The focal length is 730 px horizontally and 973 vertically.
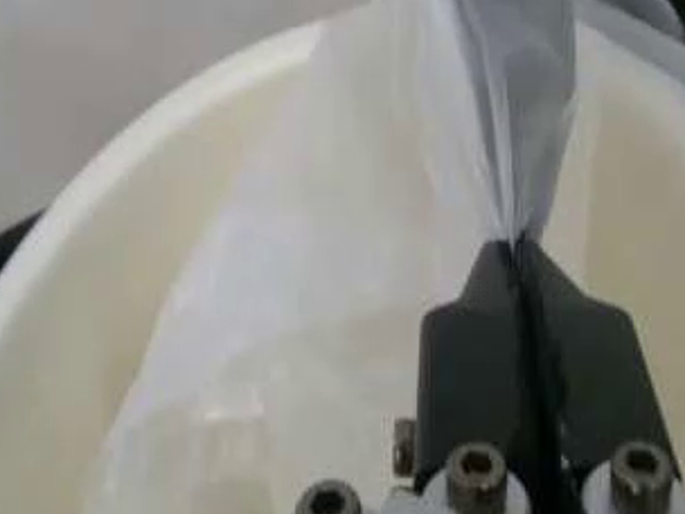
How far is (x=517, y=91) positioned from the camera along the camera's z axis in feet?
0.50

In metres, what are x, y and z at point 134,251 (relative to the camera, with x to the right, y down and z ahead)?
(-0.066, -0.001, 0.248)

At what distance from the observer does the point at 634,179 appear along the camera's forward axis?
8.61 inches

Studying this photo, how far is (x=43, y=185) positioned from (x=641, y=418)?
48.4cm

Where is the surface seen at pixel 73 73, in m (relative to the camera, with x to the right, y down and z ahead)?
(-0.158, -0.082, 0.469)

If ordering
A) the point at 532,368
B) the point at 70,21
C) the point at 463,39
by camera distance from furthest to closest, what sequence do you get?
1. the point at 70,21
2. the point at 463,39
3. the point at 532,368

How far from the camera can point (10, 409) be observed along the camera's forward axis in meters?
0.23

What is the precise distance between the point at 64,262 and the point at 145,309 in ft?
0.10

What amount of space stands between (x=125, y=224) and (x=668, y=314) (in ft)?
0.57

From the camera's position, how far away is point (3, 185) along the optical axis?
1.659ft

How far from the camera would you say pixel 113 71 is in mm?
479

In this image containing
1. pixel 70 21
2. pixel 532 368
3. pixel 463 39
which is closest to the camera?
pixel 532 368

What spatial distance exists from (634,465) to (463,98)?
0.08 metres

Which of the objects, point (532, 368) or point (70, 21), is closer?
point (532, 368)

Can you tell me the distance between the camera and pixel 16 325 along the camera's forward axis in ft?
0.75

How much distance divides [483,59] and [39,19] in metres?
0.35

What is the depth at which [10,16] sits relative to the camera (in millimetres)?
434

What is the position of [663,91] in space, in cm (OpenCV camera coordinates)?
(9.5, -3.7, 20.7)

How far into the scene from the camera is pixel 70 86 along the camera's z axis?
47.5 centimetres

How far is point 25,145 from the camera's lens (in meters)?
0.49

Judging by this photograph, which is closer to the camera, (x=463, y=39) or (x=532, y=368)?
(x=532, y=368)
